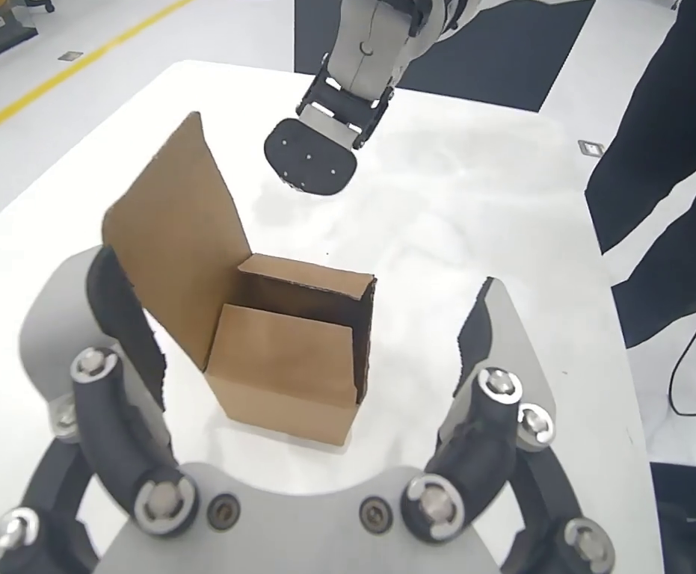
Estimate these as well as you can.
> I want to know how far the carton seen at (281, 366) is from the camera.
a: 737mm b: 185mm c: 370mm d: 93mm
b
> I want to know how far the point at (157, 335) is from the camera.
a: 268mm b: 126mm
a
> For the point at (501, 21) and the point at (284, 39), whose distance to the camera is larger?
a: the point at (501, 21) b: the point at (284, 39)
b
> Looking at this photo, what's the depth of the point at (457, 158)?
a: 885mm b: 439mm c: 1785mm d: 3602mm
b
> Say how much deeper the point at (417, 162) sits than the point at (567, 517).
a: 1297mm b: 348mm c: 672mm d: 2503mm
b
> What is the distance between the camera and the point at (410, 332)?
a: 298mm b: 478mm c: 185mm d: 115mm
a
